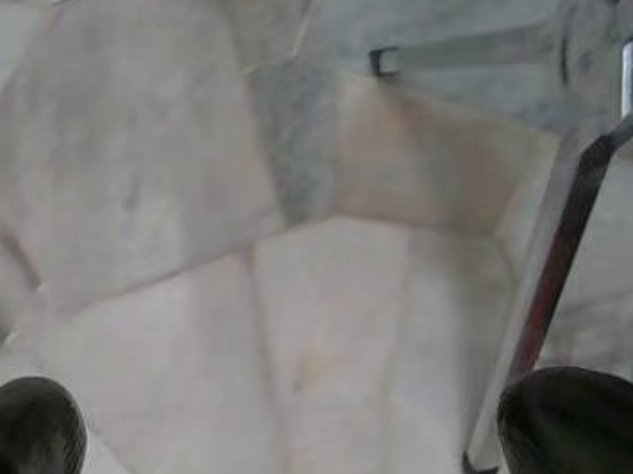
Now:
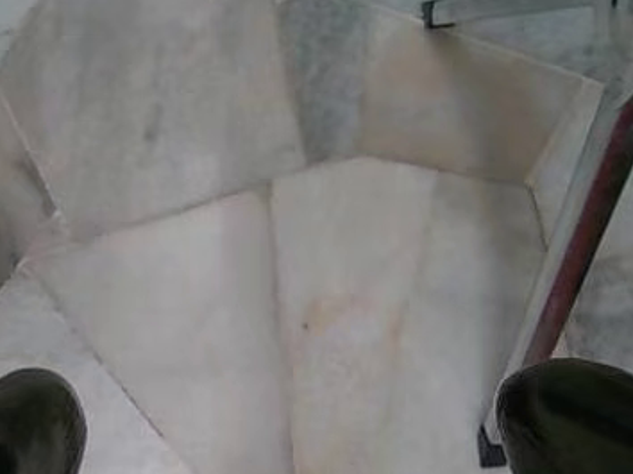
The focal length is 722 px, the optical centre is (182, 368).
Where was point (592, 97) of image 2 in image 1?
[550, 150]
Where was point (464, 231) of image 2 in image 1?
[441, 284]
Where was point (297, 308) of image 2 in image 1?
[287, 368]
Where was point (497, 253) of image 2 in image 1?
[475, 303]
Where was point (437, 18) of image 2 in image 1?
[401, 82]
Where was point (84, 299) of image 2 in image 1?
[75, 371]
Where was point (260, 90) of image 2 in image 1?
[235, 157]
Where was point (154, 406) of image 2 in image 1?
out of view
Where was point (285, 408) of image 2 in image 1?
[281, 468]
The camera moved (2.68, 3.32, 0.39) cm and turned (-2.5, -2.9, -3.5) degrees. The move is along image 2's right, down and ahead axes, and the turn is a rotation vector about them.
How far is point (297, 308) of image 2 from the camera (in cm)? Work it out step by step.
Same point in image 1: (287, 368)
Lens distortion: small
Without the rotation = (287, 368) rotated by (2.5, 2.9, 3.5) degrees = (325, 344)
Disparity in y = 344 - 308 = 36 px
Pixels from centre = 344 - 368 = -24 px
Depth = (focal length × move down - pixels from centre × move ahead) / disparity = (722 × 3.32 - (-24) × 0.39) / 36 = (2397.04 - (-9.36)) / 36 = 2406.4 / 36 = 66.8 cm
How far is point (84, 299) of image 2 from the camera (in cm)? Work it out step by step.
Same point in image 1: (75, 371)
Lens distortion: small
Without the rotation = (75, 371) rotated by (2.5, 2.9, 3.5) degrees = (113, 334)
Disparity in y = 334 - 299 = 35 px
Pixels from centre = 334 - 368 = -34 px
Depth = (focal length × move down - pixels from centre × move ahead) / disparity = (722 × 3.32 - (-34) × 0.39) / 35 = (2397.04 - (-13.26)) / 35 = 2410.3 / 35 = 68.9 cm
